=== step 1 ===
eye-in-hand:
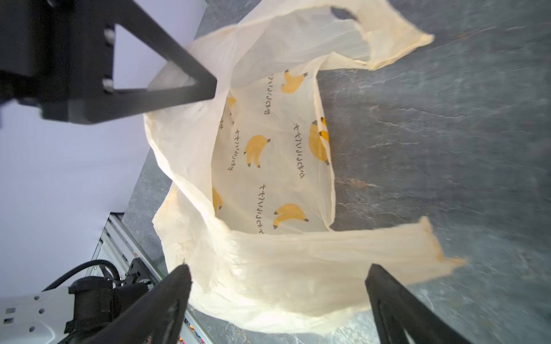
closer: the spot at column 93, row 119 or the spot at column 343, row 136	The spot at column 93, row 119.
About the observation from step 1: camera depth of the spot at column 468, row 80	0.224 m.
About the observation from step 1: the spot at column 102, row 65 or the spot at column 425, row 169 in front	The spot at column 102, row 65.
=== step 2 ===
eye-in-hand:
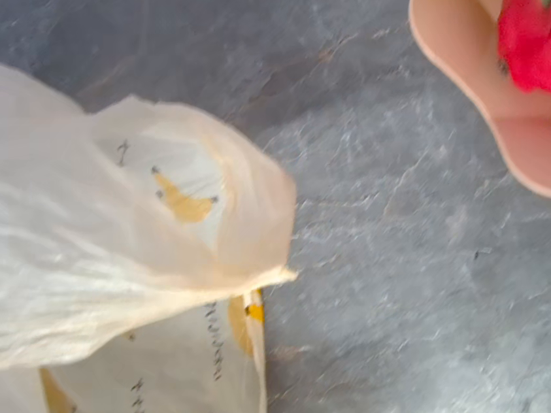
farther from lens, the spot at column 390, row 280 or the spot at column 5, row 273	The spot at column 390, row 280.
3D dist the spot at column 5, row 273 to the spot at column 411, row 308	0.213 m.
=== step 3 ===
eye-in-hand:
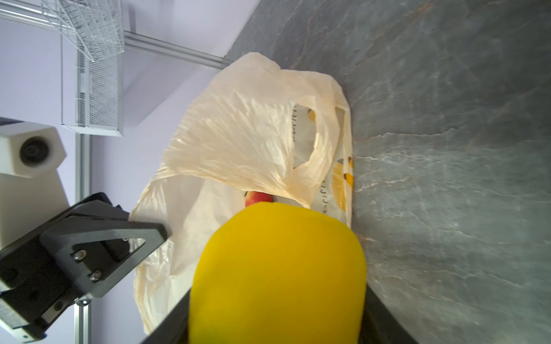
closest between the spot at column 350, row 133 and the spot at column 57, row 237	The spot at column 57, row 237.
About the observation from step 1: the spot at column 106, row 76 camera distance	0.078 m.
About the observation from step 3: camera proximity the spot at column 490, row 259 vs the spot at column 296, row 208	The spot at column 296, row 208.
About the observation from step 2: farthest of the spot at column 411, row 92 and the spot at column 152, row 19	The spot at column 152, row 19.
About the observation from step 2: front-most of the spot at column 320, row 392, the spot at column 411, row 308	The spot at column 411, row 308.
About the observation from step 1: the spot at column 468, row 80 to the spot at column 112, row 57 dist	0.327 m.
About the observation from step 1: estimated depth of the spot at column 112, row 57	0.078 m.
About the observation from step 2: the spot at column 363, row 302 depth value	0.313 m.
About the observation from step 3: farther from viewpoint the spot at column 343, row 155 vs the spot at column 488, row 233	The spot at column 343, row 155.
